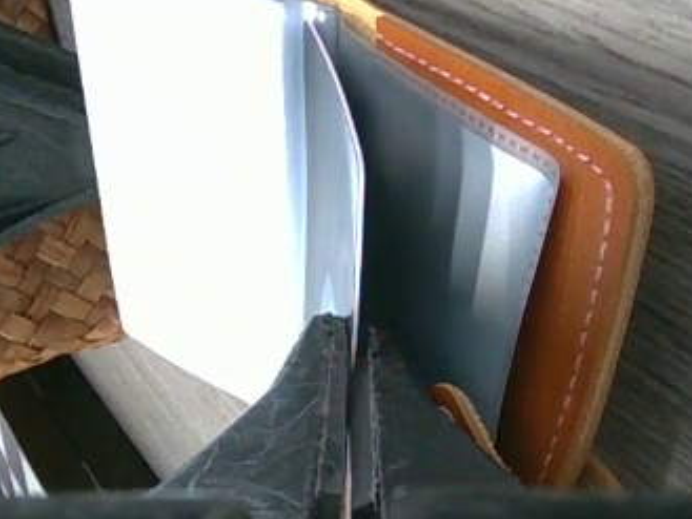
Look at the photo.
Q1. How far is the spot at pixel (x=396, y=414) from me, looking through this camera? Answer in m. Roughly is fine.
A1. roughly 0.10 m

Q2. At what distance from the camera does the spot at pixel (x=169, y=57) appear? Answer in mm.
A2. roughly 178 mm

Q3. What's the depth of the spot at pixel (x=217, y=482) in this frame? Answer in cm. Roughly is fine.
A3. roughly 8 cm

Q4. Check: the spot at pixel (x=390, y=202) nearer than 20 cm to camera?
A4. yes

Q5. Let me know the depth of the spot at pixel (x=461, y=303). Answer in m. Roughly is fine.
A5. roughly 0.13 m

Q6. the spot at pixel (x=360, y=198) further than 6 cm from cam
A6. yes

